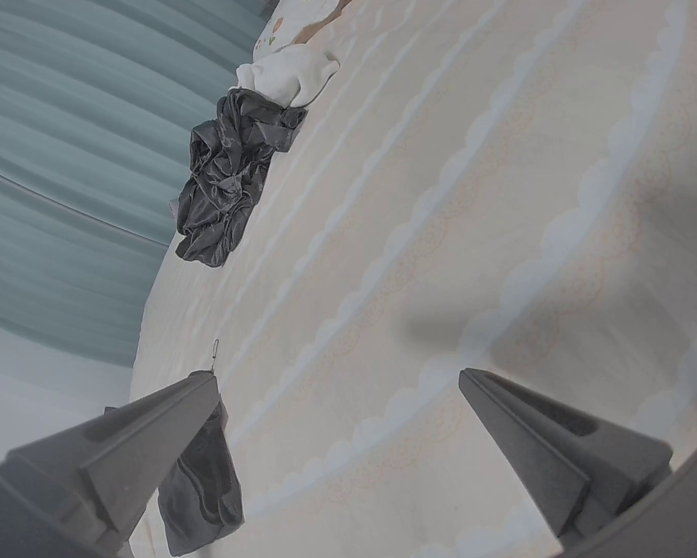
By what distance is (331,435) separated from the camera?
16.4cm

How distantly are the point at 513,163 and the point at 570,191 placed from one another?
0.034 metres

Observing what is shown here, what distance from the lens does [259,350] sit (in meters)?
0.260

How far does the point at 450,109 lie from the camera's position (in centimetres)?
15.8

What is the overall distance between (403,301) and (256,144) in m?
0.376

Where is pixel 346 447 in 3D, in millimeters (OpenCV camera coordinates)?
(0, 105, 154)

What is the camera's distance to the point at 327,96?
1.042 feet

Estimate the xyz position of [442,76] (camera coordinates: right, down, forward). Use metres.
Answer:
(0.078, -0.157, 0.169)

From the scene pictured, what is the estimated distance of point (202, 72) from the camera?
103.5 cm

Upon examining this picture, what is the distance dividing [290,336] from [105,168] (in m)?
1.760

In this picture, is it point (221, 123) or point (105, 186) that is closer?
point (221, 123)

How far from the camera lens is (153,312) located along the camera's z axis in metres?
1.042

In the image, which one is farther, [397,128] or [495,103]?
[397,128]

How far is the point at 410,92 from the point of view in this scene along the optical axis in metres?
0.193

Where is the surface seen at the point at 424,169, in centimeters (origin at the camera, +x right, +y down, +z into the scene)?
(5.2, -7.2, 16.5)

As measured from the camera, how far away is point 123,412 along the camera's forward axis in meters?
0.052

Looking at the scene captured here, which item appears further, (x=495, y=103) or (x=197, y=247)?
(x=197, y=247)

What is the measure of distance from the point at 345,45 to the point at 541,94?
368 mm

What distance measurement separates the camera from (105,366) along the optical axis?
1.990 metres

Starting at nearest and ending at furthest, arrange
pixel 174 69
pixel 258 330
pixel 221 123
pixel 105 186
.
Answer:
pixel 258 330 → pixel 221 123 → pixel 174 69 → pixel 105 186

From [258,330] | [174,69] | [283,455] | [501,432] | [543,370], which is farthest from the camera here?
[174,69]

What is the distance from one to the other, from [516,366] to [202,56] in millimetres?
1694
